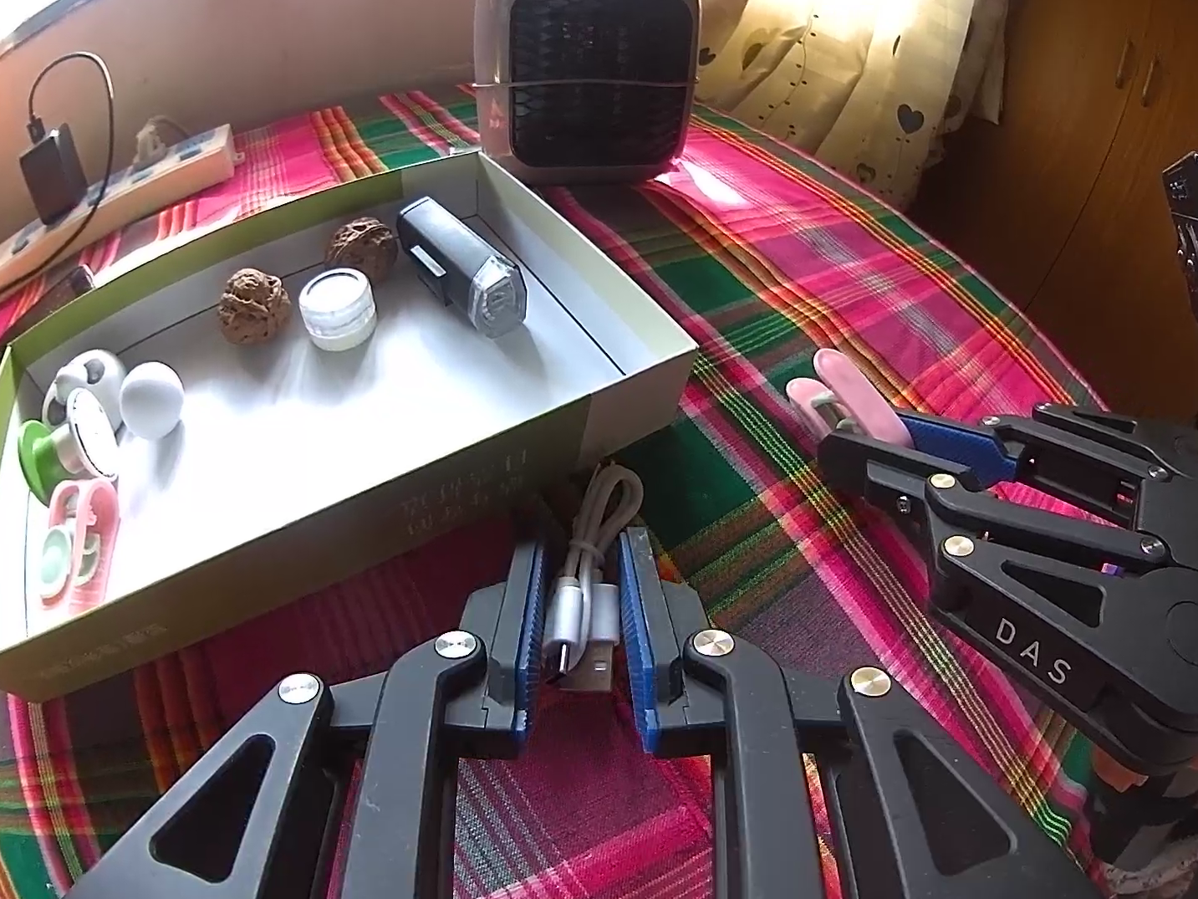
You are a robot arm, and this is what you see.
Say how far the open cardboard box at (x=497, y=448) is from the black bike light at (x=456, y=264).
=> 0.082 m.
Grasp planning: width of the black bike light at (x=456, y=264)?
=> 0.026 m.
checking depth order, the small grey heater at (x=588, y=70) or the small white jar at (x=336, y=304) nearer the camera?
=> The small white jar.
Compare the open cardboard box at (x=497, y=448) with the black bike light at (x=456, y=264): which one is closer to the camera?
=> The open cardboard box.
